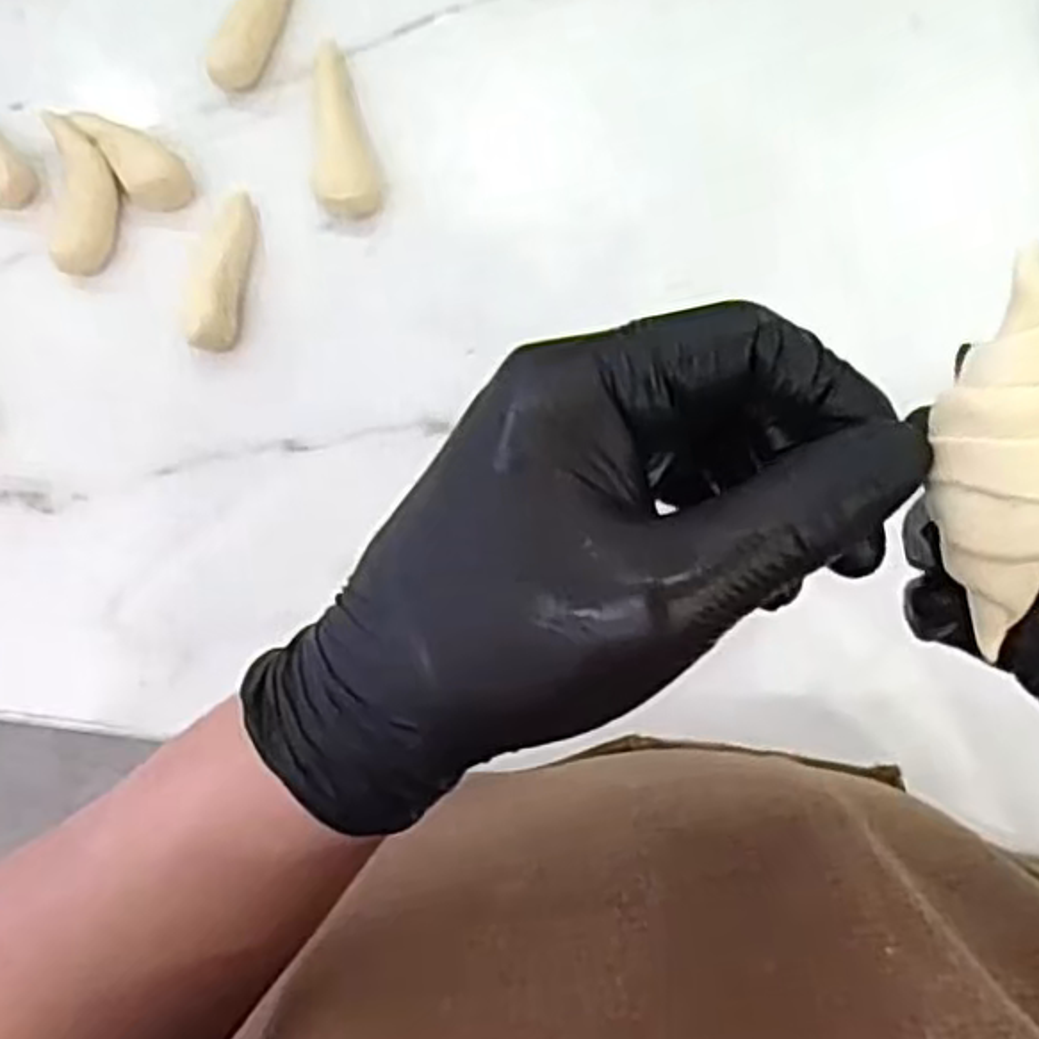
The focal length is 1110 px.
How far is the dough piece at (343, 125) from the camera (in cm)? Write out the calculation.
Opposite edges: (337, 46), (336, 218)
True size ≈ 8.6 cm
Size in the image = sqrt((337 - 336)^2 + (218 - 46)^2) = 172 px
Depth = focal length * true size / size in the image = 1110 * 8.6 / 172 = 55.5 cm
